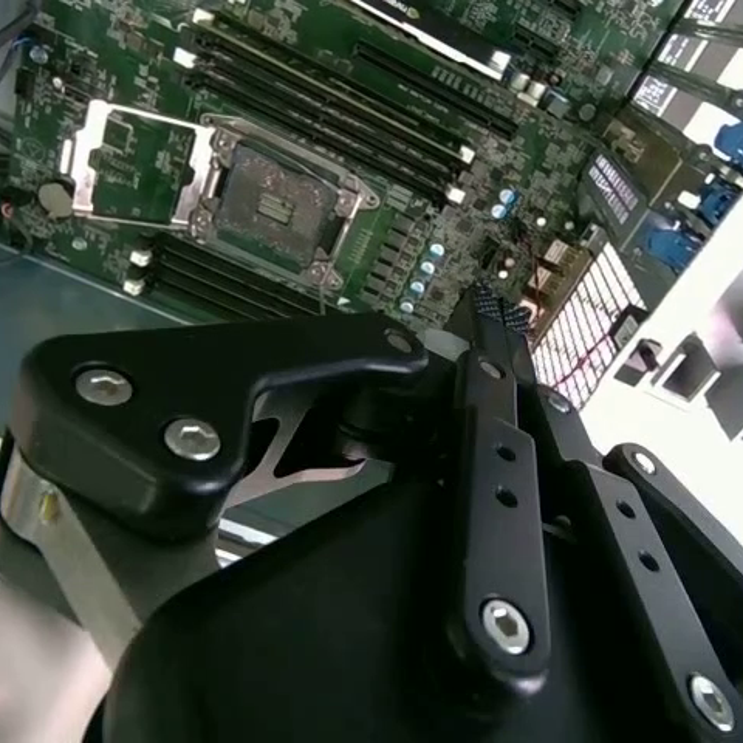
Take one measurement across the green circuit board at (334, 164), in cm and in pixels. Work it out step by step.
Actual span ≈ 31.6 cm
Opposite edges: (13, 164), (584, 164)
Span in the image = 584 - 13 = 571 px
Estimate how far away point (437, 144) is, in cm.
32.3
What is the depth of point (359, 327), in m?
0.112
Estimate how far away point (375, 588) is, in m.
0.070
